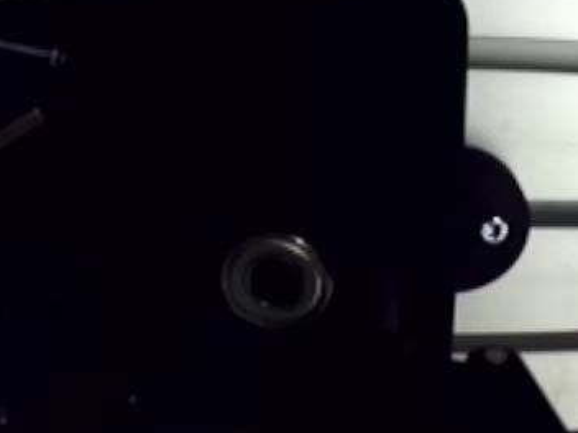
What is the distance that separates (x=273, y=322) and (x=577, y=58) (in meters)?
0.122

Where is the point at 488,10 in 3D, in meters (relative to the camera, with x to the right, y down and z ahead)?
(0.053, -0.056, 0.158)

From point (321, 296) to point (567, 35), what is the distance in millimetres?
104

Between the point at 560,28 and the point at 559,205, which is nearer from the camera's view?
the point at 560,28

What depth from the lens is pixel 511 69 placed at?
0.167 m

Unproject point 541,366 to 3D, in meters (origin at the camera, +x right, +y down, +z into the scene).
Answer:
(0.089, 0.054, 0.209)

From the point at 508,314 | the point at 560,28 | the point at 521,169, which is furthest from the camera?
the point at 508,314

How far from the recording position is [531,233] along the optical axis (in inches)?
7.36

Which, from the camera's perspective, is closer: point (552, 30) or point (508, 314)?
point (552, 30)

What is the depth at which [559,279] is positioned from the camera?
192mm

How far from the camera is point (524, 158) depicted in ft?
0.578

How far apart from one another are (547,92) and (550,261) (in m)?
0.057

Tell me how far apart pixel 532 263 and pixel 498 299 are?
0.056 ft

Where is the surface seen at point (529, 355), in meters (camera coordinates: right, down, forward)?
(0.084, 0.050, 0.208)

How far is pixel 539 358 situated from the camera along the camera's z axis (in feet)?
0.681

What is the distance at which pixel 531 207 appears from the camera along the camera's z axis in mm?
188

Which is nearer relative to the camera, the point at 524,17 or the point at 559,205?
the point at 524,17

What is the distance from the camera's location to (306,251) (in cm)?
18.7

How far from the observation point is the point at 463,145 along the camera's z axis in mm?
169

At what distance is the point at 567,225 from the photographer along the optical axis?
185 mm

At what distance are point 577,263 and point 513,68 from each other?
0.226 feet

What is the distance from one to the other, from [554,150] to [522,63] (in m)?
0.028

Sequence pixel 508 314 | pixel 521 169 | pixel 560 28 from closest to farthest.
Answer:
1. pixel 560 28
2. pixel 521 169
3. pixel 508 314
